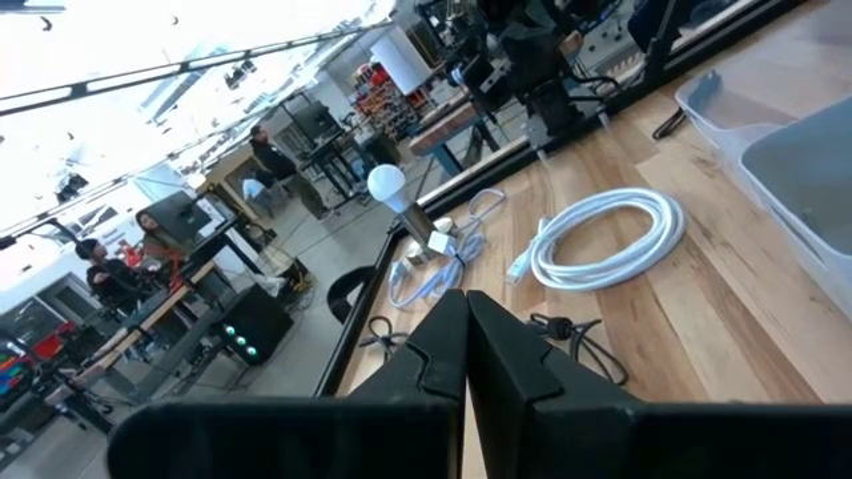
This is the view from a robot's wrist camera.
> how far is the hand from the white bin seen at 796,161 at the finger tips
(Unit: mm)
277
